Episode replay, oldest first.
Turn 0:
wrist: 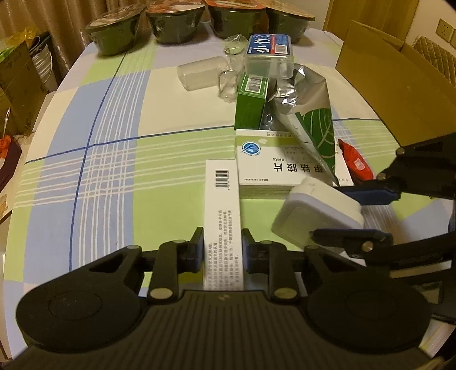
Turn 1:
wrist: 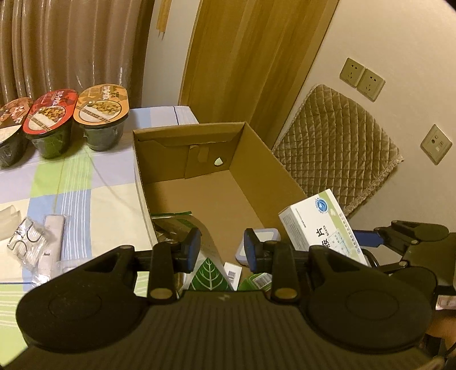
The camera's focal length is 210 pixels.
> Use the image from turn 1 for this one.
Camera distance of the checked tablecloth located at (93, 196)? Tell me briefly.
About 13.5 in from the camera.
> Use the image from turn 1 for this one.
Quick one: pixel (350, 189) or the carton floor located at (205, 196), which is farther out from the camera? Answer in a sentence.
Pixel (350, 189) is farther.
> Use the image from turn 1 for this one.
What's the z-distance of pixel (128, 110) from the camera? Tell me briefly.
Close to 15.9 in.
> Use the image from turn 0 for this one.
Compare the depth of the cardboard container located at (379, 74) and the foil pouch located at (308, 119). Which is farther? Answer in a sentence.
My answer is the cardboard container.
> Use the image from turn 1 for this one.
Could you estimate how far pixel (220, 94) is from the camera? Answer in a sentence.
It's about 26.0 in away.
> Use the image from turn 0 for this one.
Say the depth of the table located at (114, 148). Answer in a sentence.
The table located at (114, 148) sits about 9.0 in away.
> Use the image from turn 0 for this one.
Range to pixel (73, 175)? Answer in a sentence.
Its depth is about 8.1 in.
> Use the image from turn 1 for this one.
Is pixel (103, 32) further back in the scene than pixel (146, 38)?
Nope.
